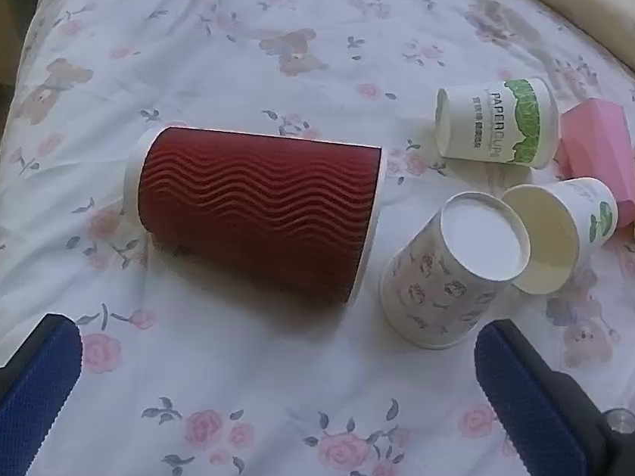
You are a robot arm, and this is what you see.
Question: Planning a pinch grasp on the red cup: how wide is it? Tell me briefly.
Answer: Approximately 74 mm.

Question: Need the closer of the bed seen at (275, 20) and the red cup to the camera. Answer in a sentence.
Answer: It looks like the red cup is nearer.

